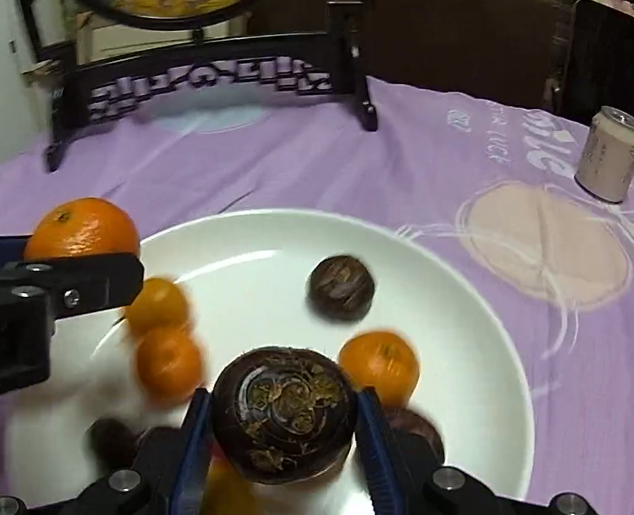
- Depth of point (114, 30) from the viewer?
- In this image, the depth of point (114, 30) is roughly 114 centimeters.
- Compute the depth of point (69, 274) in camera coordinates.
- In this image, the depth of point (69, 274) is roughly 11 centimeters.
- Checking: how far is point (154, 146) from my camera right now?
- Point (154, 146) lies at roughly 44 centimeters from the camera.
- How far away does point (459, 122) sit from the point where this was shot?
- The camera sees point (459, 122) at a depth of 49 centimeters.
